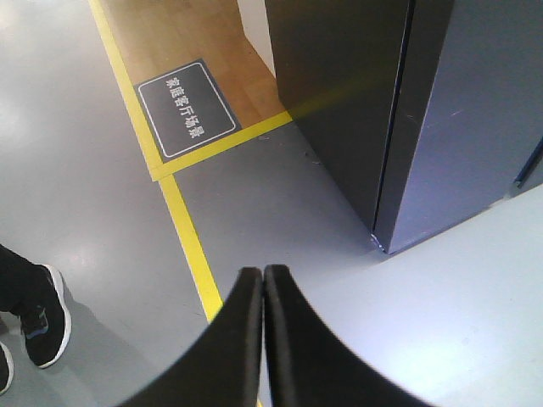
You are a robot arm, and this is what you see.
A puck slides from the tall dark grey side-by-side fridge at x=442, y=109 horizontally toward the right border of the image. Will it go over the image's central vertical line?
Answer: No
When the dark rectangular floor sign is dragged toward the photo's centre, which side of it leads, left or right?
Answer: Right
